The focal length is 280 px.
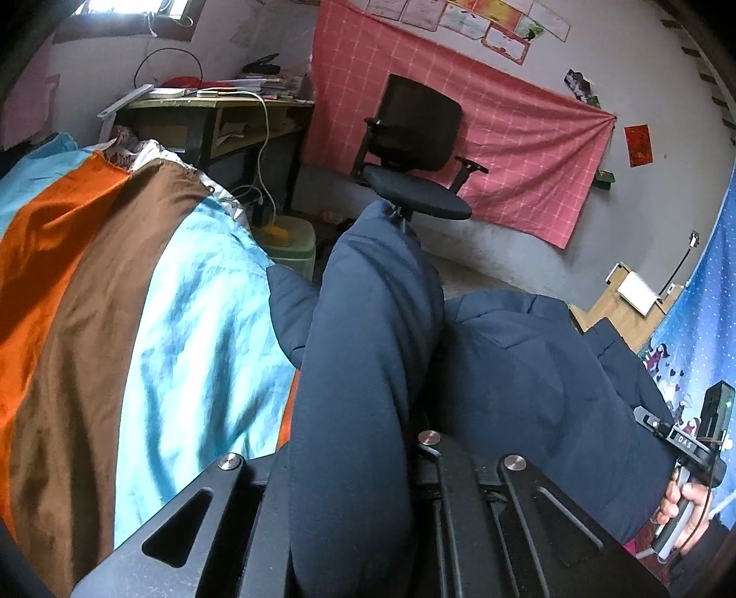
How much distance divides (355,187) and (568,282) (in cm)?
176.0

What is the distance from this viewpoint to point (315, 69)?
1.053 m

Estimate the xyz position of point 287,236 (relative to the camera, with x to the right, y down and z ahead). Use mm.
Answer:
(-250, -223, 821)

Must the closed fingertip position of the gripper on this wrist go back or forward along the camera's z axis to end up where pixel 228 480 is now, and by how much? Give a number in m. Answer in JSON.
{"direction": "back", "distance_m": 0.074}

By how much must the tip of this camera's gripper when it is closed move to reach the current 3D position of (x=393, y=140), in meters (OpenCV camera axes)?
(0.122, -0.866, 1.086)

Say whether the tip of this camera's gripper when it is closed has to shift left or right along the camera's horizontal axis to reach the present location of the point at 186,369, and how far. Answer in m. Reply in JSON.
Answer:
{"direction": "left", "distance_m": 0.128}

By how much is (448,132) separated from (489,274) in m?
1.062

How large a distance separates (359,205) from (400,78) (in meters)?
0.827

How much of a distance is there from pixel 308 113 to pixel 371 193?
641 mm

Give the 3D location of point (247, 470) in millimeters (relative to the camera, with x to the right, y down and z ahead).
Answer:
(-35, 46, 66)

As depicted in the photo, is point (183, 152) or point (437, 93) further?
point (437, 93)

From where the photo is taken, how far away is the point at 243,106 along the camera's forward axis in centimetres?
52.9

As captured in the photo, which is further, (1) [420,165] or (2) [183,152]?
(1) [420,165]

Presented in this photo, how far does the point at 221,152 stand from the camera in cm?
55.1

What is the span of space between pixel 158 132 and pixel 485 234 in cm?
182.6

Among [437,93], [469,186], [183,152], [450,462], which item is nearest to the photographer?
[450,462]

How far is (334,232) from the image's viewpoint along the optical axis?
1620mm

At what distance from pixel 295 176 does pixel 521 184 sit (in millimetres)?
1398

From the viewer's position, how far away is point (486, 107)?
1.184 metres

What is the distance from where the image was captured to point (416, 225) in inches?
68.54

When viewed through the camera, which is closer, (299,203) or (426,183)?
(426,183)

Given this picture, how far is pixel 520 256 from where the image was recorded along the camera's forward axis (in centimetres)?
180.0

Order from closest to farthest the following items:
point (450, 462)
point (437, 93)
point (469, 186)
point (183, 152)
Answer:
1. point (450, 462)
2. point (183, 152)
3. point (437, 93)
4. point (469, 186)

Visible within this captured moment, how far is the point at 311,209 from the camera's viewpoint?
1.705 m

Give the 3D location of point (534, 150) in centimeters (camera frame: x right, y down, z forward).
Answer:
(101.2, -97.5, 131.0)

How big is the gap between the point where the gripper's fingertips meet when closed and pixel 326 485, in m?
0.074

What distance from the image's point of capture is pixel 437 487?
65 millimetres
